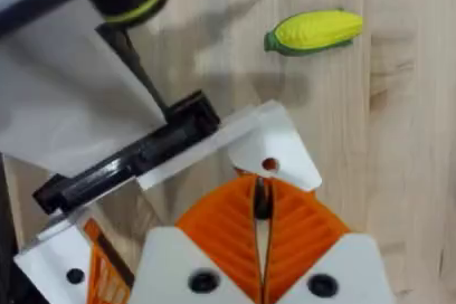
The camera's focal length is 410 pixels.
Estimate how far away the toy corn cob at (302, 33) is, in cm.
37.3
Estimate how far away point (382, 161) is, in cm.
43.2
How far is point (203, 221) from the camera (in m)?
0.169
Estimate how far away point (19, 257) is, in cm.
22.7
